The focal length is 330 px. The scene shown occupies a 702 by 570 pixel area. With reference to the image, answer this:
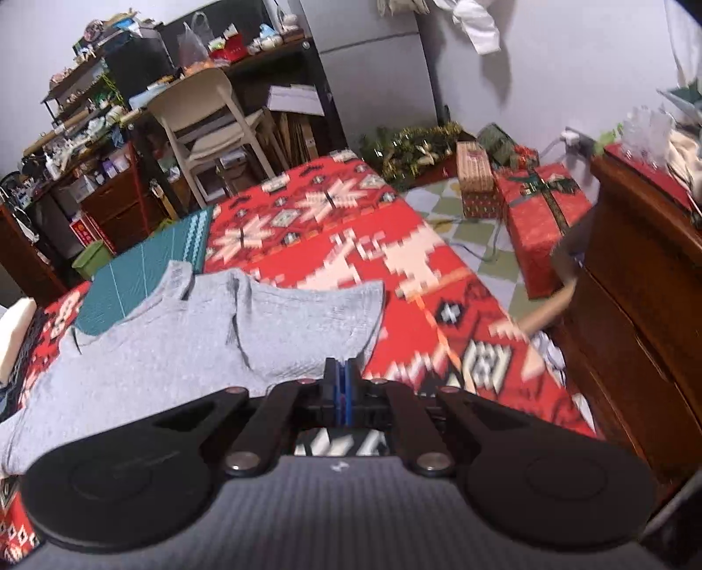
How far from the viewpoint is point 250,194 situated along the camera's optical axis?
20.59 inches

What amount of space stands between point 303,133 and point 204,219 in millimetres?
1235

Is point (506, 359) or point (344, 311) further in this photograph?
point (344, 311)

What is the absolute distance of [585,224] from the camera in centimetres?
49.6

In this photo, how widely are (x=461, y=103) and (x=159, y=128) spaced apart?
1.653m

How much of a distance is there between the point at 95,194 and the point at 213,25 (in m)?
1.180

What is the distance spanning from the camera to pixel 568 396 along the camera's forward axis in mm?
164

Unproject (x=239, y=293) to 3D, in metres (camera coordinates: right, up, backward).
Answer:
(-0.101, -0.008, -0.323)

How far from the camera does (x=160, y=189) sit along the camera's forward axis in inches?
62.66

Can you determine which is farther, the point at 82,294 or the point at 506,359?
the point at 82,294

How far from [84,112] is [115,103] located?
11.03 inches

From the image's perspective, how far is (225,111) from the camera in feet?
5.288

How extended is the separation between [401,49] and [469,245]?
1.016m

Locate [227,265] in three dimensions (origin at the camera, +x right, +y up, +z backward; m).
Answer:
(-0.136, 0.025, -0.387)

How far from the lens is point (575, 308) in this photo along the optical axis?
21.93 inches

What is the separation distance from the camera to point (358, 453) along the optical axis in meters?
0.190

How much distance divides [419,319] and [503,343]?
7.0 cm

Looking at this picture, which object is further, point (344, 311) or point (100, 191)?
point (100, 191)

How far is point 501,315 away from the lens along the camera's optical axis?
226 mm

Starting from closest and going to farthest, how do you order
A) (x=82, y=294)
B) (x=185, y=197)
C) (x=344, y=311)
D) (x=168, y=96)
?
(x=344, y=311) < (x=82, y=294) < (x=168, y=96) < (x=185, y=197)

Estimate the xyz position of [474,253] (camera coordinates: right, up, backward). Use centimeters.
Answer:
(43.3, 10.6, -97.5)

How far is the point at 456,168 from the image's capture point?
1.343 meters

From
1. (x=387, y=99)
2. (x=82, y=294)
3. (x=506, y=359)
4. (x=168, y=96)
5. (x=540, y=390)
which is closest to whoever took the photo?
(x=540, y=390)
